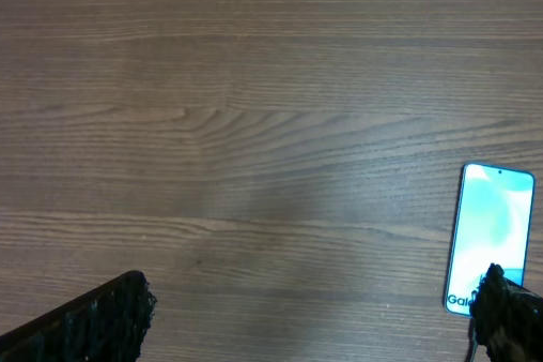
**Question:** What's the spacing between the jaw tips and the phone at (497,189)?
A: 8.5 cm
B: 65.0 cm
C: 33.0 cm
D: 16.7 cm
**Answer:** C

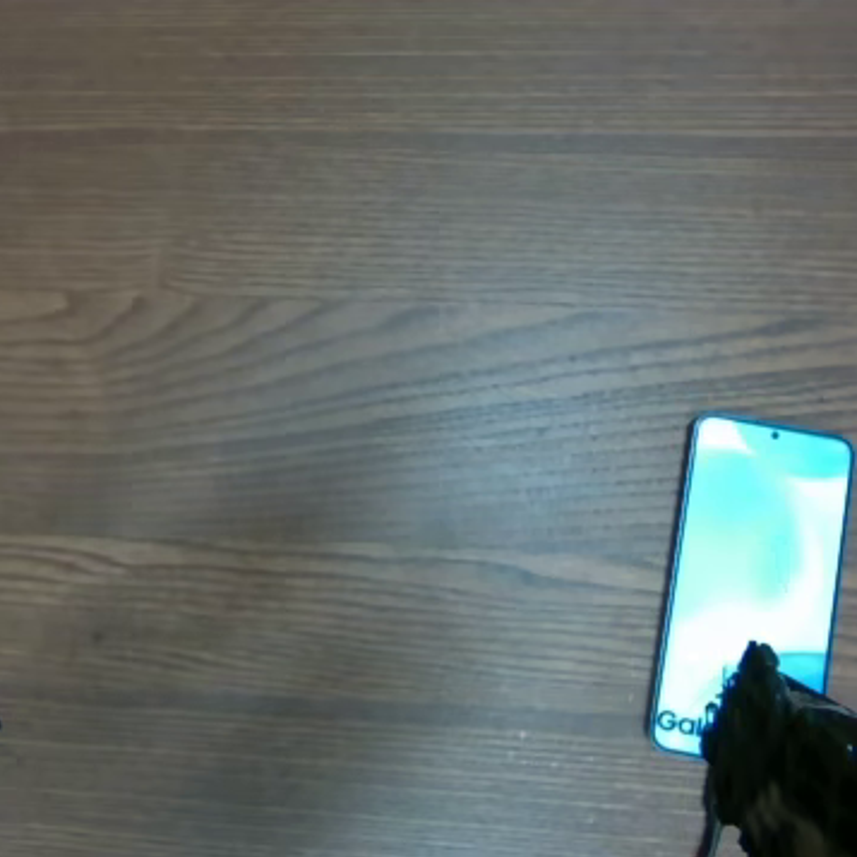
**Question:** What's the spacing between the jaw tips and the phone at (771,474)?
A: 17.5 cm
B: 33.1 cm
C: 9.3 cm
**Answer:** B

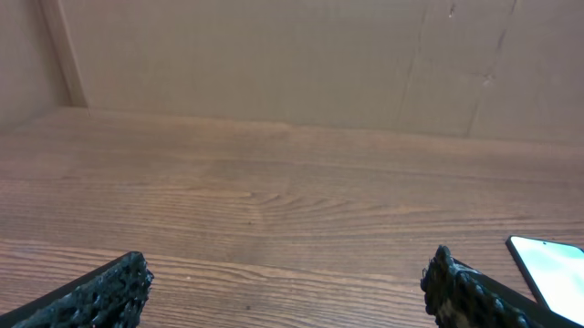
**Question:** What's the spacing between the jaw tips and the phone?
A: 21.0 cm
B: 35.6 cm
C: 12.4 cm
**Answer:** B

